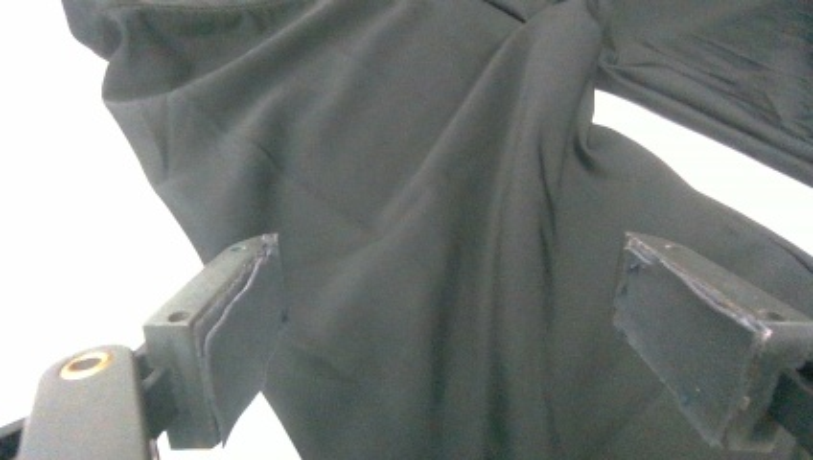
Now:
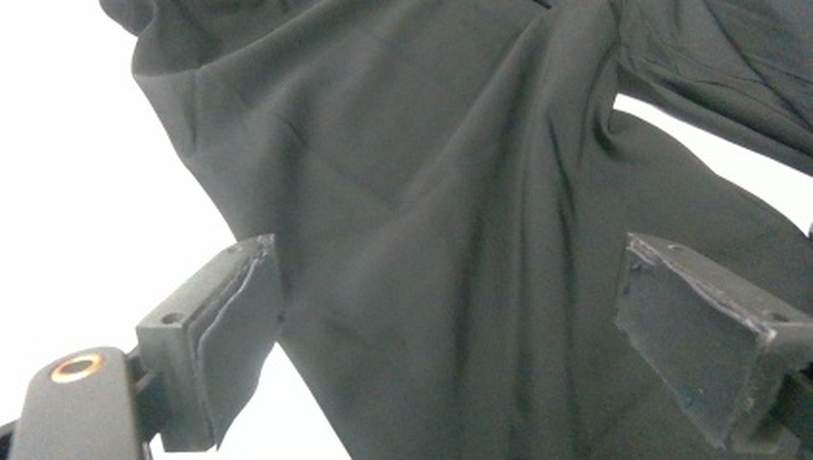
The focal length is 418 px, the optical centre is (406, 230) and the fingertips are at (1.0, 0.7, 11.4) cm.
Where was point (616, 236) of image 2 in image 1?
[596, 254]
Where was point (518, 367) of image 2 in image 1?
[495, 391]
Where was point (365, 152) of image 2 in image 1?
[341, 175]
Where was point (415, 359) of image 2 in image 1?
[391, 389]
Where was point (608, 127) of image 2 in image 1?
[587, 142]
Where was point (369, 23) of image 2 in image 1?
[345, 43]
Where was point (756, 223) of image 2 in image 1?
[735, 237]
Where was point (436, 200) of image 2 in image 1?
[412, 221]
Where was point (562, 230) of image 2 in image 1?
[542, 250]
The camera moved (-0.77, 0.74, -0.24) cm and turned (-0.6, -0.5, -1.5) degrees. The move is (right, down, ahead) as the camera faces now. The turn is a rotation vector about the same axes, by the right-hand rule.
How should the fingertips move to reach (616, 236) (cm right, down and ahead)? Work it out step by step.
In image 1: (596, 254)
Lens distortion: small
Corrected for the turn = (596, 254) rotated by (0.6, 0.5, 1.5) degrees = (600, 255)
Parallax in y = 255 - 236 = 19 px
Pixels from centre = 255 - 230 = 25 px
Depth = (focal length * move down - pixels from centre * move ahead) / parallax = (418 * 0.74 - 25 * (-0.24)) / 19 = (309.32 - (-6)) / 19 = 315.32 / 19 = 16.6 cm
Right of the camera = (x - centre x) * depth / focal length = (616 - 406) * 16.6 / 418 = 8.3 cm
Down from the camera = (y - centre y) * depth / focal length = (236 - 230) * 16.6 / 418 = 0.2 cm
Offset = (right, down, depth) - fingertips = (8.3, 0.2, 16.6) - (1.0, 0.7, 11.4) = (7.3, -0.5, 5.2) cm
Would the fingertips close on that exact spot? no
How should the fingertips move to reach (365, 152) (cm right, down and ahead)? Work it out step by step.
In image 1: (341, 175)
Lens distortion: small
Corrected for the turn = (341, 175) rotated by (0.6, 0.5, 1.5) degrees = (346, 169)
Parallax in x = 346 - 365 = -19 px
Pixels from centre = 346 - 406 = -60 px
Depth = (focal length * move right - pixels from centre * move ahead) / parallax = (418 * (-0.77) - (-60) * (-0.24)) / (-19) = (-321.86 - 14.4) / (-19) = -336.26 / (-19) = 17.7 cm
Right of the camera = (x - centre x) * depth / focal length = (365 - 406) * 17.7 / 418 = -1.7 cm
Down from the camera = (y - centre y) * depth / focal length = (152 - 230) * 17.7 / 418 = -3.3 cm
Offset = (right, down, depth) - fingertips = (-1.7, -3.3, 17.7) - (1.0, 0.7, 11.4) = (-2.7, -4.0, 6.3) cm
Would the fingertips close on that exact spot? no
